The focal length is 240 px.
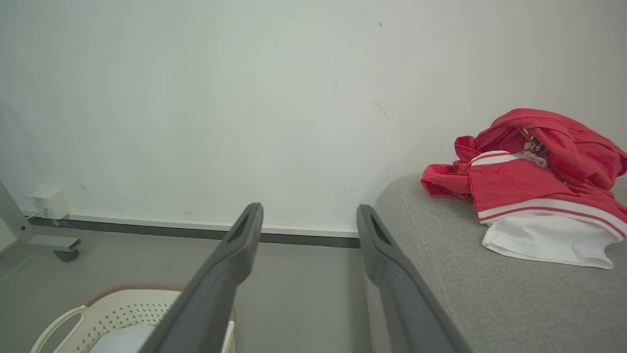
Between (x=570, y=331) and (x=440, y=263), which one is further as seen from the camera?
(x=440, y=263)

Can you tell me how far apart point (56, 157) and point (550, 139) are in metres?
1.138

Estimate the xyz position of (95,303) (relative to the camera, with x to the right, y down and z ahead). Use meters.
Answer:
(-0.409, 0.204, 0.433)

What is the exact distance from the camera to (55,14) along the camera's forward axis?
49.1 cm

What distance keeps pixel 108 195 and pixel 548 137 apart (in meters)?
1.050

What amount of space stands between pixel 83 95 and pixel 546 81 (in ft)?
3.559

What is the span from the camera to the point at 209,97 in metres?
0.563

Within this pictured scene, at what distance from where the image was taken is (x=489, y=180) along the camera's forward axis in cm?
29.5

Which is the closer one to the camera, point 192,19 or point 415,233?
point 415,233

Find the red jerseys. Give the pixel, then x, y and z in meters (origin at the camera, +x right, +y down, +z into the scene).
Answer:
(529, 181), at (0.260, -0.017, 0.277)

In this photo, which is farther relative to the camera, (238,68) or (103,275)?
(103,275)

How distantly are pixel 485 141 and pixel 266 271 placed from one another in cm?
59.7

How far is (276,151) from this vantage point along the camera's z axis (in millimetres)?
620

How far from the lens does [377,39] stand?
0.473 m

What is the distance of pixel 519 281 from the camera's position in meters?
0.234

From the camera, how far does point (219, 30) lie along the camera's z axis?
1.605 feet

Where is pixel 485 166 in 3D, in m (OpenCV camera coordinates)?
(0.222, -0.036, 0.302)

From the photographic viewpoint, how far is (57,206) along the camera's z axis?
2.459 feet
